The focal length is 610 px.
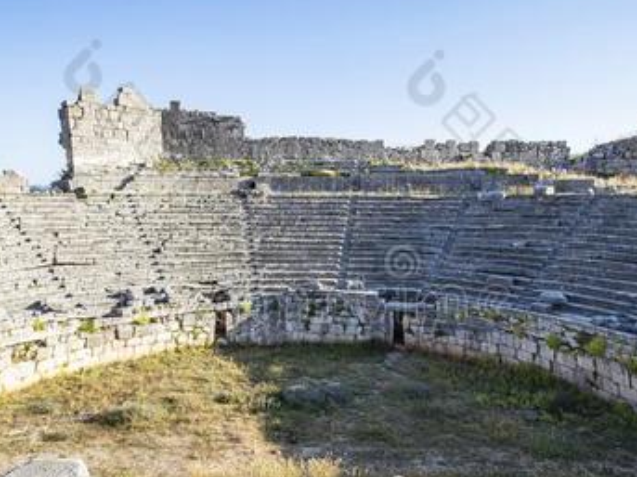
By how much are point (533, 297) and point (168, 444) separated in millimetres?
8470

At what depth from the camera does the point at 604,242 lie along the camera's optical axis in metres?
14.3

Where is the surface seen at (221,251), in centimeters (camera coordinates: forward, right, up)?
(1686, -267, -38)

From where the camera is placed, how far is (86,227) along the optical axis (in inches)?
650

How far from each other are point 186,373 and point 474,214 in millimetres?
9299

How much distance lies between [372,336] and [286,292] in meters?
2.29

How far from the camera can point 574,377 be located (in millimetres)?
11040

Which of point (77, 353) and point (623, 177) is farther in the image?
point (623, 177)

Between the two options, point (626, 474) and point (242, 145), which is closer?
point (626, 474)

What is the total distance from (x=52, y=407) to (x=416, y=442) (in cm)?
616

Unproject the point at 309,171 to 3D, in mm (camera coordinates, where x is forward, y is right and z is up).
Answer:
(22282, -344, 2367)

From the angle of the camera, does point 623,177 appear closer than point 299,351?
No

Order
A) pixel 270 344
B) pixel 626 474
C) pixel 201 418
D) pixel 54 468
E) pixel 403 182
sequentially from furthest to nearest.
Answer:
1. pixel 403 182
2. pixel 270 344
3. pixel 201 418
4. pixel 626 474
5. pixel 54 468

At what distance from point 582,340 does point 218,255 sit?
377 inches

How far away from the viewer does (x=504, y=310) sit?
41.4ft

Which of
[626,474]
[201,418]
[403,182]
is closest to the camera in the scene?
[626,474]

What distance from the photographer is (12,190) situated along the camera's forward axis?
17.3 m

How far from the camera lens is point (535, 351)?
11.9m

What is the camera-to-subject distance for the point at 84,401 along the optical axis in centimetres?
1046

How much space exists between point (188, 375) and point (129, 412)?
2219 mm

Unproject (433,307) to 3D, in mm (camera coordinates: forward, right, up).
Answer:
(13788, 2606, -1572)

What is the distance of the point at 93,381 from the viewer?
37.5ft

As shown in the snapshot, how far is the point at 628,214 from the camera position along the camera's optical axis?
14.7 meters
